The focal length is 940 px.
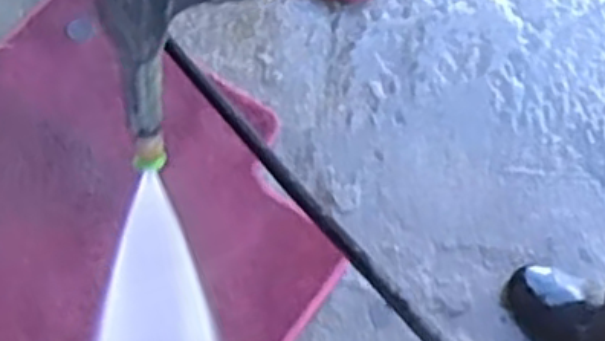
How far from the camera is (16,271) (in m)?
1.155

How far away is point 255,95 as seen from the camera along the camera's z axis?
4.287ft

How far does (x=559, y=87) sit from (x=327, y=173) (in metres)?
0.358

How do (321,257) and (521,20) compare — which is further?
(521,20)

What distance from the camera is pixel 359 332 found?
46.63 inches

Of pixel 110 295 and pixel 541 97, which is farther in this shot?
pixel 541 97

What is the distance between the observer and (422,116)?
1309 millimetres

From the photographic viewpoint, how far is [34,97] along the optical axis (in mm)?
1259

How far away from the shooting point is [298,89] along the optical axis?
1.316 m

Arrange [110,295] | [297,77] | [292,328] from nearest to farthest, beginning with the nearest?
1. [110,295]
2. [292,328]
3. [297,77]

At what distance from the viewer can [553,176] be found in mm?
1282

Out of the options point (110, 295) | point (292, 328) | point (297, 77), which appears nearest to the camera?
point (110, 295)

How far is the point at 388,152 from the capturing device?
127.9 cm

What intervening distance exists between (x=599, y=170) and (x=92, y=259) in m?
0.676

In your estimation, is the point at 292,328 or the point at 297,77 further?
the point at 297,77

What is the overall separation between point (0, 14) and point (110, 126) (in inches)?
9.58

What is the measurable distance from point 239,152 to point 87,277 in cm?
25.6

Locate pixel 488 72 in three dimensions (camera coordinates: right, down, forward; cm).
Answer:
(26.3, -13.9, 134.4)

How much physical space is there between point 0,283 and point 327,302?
401 mm

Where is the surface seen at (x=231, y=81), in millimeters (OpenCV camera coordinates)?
(-99, -124, 1309)

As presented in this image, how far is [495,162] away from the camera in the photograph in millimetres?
1287

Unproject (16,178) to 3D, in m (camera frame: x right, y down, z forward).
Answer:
(-0.370, 0.010, 1.209)

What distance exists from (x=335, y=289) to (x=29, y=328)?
374 mm
